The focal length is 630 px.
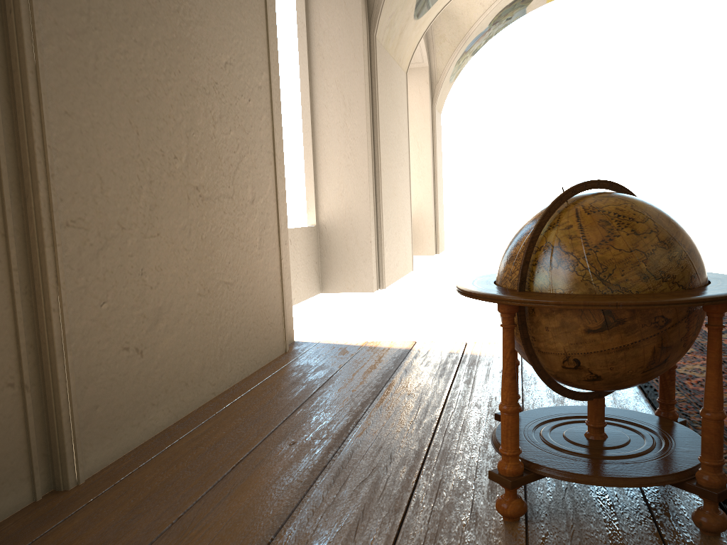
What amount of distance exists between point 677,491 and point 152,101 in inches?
144

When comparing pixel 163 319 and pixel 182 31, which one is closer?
pixel 163 319

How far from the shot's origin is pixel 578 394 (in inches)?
113

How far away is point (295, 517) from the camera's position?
281cm

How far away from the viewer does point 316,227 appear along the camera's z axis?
10411 mm

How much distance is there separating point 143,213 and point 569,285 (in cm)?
259

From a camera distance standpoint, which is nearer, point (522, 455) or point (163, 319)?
point (522, 455)

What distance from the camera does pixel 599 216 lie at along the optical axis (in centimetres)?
259

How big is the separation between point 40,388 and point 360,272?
7.47 meters

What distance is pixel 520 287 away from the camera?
2634mm

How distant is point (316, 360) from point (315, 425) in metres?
1.80

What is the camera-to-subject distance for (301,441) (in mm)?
3752

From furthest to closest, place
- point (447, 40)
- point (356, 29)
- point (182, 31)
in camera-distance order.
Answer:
point (447, 40), point (356, 29), point (182, 31)

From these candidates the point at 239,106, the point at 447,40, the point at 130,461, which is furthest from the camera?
the point at 447,40

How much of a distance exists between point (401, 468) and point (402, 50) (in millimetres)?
10634

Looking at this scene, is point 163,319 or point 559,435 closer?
point 559,435

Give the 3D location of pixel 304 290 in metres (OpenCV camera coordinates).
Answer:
(-0.91, 0.09, 9.81)

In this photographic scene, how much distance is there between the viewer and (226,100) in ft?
16.4

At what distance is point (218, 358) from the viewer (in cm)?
480

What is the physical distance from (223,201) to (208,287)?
72 cm

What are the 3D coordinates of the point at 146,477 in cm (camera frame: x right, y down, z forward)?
(-114, 101, 332)

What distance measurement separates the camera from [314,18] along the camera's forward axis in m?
10.1

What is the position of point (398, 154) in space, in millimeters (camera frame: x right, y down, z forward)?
(686, -2553, 12289)
